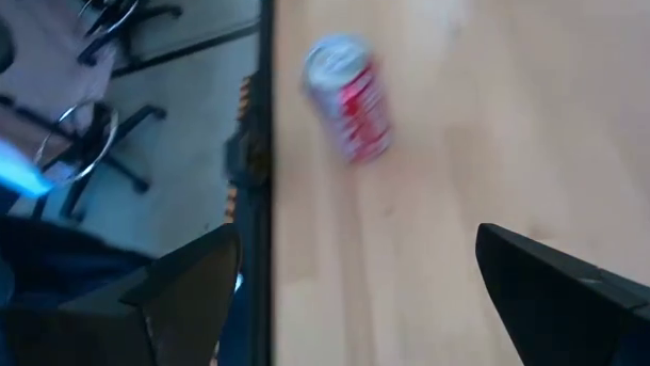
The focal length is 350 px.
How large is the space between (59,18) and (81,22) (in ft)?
0.403

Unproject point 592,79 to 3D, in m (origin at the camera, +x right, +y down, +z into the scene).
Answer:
(0.260, -0.100, 0.331)

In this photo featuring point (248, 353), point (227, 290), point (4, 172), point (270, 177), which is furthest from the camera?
point (4, 172)

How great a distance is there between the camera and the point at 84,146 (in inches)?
63.97

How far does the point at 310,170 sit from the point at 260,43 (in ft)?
0.755

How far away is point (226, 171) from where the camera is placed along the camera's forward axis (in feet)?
1.171

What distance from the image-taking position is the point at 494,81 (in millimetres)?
363

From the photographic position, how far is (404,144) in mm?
367

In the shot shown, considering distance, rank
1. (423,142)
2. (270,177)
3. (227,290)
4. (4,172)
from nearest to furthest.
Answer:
(227,290) < (423,142) < (270,177) < (4,172)

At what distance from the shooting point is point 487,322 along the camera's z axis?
279mm

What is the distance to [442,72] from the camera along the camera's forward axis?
388 millimetres

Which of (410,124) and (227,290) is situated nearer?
(227,290)

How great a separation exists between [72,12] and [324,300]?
259.9 centimetres

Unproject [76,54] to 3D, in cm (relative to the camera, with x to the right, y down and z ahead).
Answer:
(-146.4, -75.3, 206.1)

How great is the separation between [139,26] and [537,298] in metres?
2.644

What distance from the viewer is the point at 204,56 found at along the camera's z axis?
73.65 inches

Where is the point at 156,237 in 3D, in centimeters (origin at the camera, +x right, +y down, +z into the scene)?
(-71.5, 23.0, 147.8)

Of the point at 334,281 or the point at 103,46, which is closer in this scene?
the point at 334,281

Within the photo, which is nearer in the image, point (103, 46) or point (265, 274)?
point (265, 274)

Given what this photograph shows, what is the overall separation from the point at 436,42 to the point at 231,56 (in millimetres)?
1593

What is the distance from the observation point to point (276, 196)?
1.290ft

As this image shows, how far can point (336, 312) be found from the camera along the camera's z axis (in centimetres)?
32.1

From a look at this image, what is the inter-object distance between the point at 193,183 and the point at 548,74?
1.431 m
